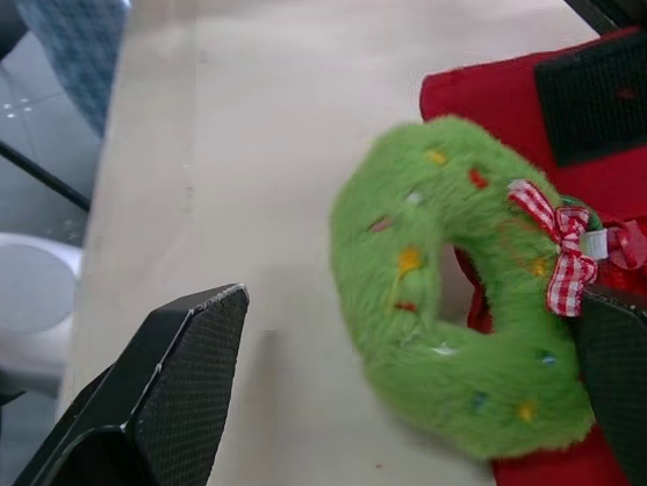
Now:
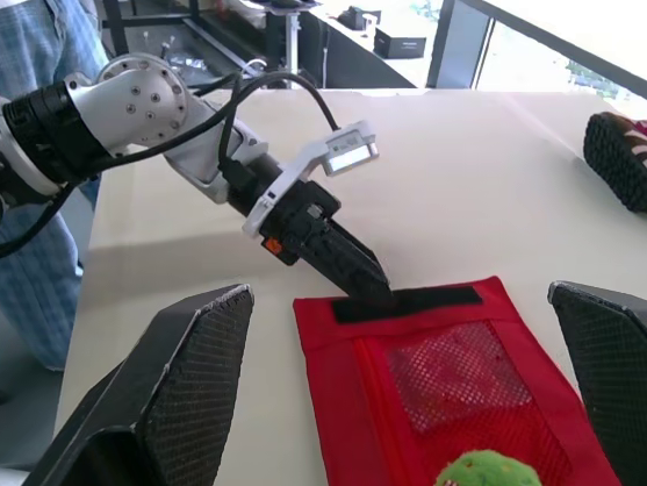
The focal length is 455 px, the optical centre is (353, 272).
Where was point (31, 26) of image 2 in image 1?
out of view
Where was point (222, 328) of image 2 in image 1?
on the gripper
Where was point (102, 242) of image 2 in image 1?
out of view
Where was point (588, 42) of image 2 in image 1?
out of view
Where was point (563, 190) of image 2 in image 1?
out of view
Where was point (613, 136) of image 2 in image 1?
out of view
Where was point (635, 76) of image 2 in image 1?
out of view
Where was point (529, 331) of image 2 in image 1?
out of view
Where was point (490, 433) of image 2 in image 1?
out of view
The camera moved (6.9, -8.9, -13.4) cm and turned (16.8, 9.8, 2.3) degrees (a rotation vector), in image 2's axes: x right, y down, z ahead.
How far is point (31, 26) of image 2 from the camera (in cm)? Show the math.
In image 1: out of view, so can't triangulate
Depth ≈ 64.8 cm
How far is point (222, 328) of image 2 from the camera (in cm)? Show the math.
In image 1: it moves with the camera, so can't triangulate
Depth ≈ 8.5 cm
